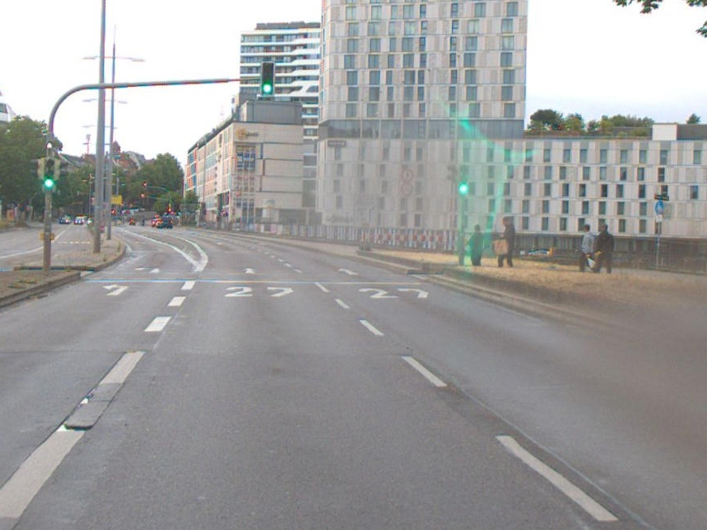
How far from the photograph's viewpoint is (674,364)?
49.9ft

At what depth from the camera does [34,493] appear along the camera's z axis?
7676mm

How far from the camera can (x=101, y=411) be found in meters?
11.1

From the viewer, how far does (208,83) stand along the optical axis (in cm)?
3873

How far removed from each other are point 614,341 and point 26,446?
35.5 ft

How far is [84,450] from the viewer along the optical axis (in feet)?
30.5

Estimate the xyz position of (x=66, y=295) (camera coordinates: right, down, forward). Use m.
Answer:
(-6.42, 0.63, 29.01)

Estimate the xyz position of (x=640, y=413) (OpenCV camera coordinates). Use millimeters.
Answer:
(2455, 1210, 11447)

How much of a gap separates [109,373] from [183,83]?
25.5 m

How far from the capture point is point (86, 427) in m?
10.2

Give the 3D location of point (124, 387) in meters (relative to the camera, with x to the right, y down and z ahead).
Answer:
(-2.25, 1.14, 12.78)

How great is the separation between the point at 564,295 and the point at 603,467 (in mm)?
15460

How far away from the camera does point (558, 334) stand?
19.6 meters

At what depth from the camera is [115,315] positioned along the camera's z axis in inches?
885

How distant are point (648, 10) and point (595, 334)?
261 inches

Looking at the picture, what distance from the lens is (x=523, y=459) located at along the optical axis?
9.06 m
